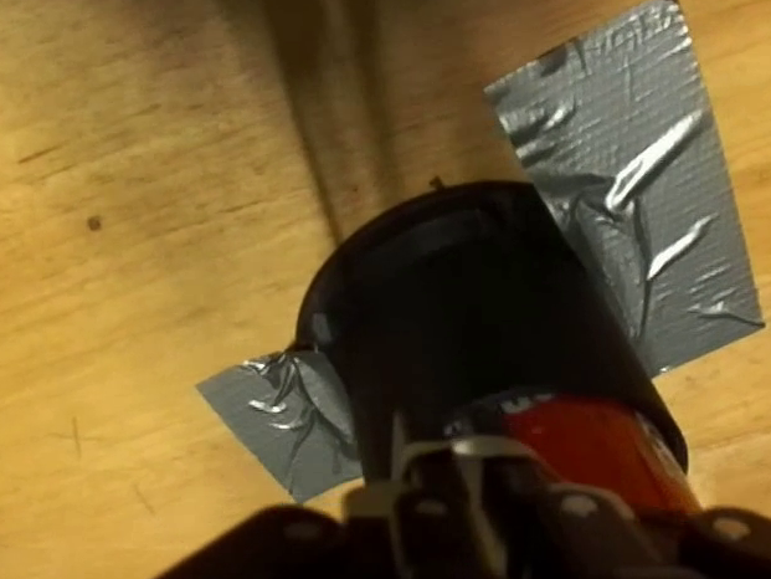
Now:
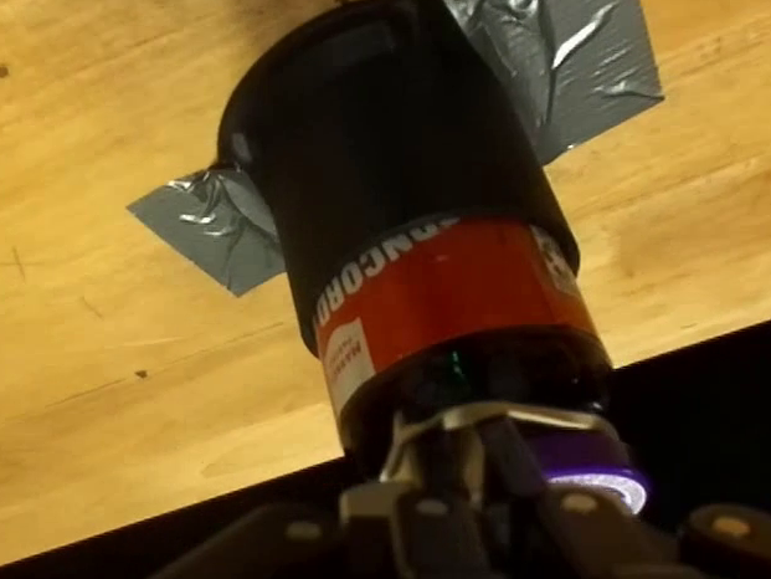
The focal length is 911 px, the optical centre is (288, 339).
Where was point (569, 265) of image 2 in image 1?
[676, 459]
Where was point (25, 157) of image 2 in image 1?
[102, 317]
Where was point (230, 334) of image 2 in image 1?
hidden
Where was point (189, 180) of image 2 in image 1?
[263, 362]
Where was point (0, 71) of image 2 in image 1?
[93, 223]
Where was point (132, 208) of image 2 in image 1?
[201, 387]
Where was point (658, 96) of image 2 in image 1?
[758, 322]
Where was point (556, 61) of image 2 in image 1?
[652, 271]
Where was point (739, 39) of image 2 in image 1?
out of view
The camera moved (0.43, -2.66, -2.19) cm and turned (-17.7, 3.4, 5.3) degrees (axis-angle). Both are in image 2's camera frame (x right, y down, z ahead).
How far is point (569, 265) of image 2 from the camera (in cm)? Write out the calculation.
Match in image 1: (676, 459)
Lens distortion: small
Without the rotation = (676, 459) rotated by (17.7, -3.4, -5.3) degrees = (614, 142)
Parallax in y = 142 − 265 = -123 px
Pixels from centre = 142 − 339 = -197 px
Depth = (focal length × move down − pixels from centre × move ahead) / parallax = (911 × (-2.66) − (-197) × (-2.19)) / (-123) = (-2423.26 − 431.43) / (-123) = -2854.69 / (-123) = 23.2 cm
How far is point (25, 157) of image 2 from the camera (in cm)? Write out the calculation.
Match in image 1: (102, 317)
Lens distortion: small
Without the rotation = (102, 317) rotated by (17.7, -3.4, -5.3) degrees = (18, 43)
Parallax in y = 43 − 157 = -114 px
Pixels from centre = 43 − 339 = -296 px
Depth = (focal length × move down − pixels from centre × move ahead) / parallax = (911 × (-2.66) − (-296) × (-2.19)) / (-114) = (-2423.26 − 648.24) / (-114) = -3071.5 / (-114) = 26.9 cm
